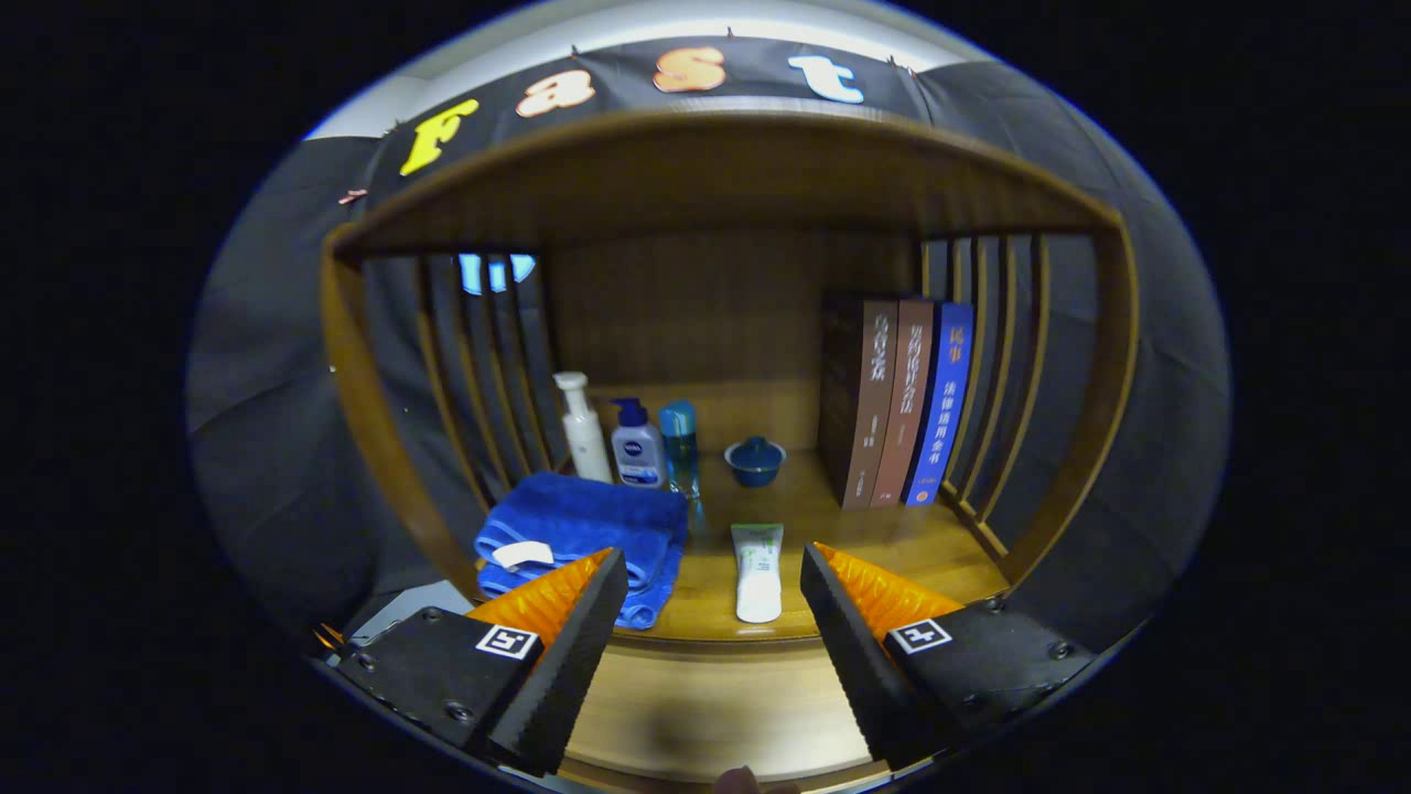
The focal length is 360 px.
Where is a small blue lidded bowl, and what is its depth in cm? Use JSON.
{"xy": [756, 461], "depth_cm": 42.2}
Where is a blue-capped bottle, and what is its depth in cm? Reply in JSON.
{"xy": [637, 443], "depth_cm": 42.2}
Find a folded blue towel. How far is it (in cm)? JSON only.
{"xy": [583, 529], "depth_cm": 29.3}
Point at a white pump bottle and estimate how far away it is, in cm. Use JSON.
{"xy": [581, 425], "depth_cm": 39.4}
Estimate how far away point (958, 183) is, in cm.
13.8
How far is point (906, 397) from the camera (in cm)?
32.1
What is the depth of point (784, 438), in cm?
52.9
